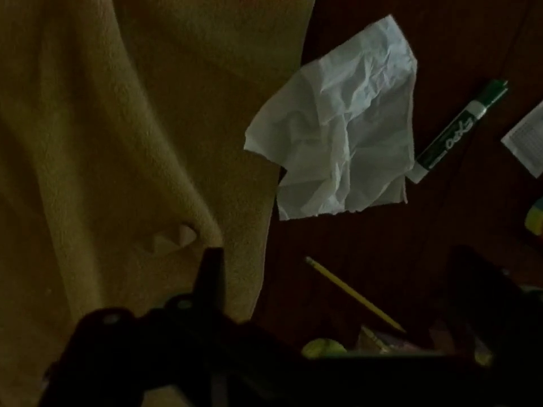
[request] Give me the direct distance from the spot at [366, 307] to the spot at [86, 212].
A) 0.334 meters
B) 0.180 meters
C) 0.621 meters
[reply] A)
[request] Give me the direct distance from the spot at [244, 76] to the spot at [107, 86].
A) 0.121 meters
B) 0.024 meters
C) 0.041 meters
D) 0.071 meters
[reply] A)
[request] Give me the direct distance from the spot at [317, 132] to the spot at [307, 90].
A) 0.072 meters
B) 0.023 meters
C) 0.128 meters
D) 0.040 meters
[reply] D)
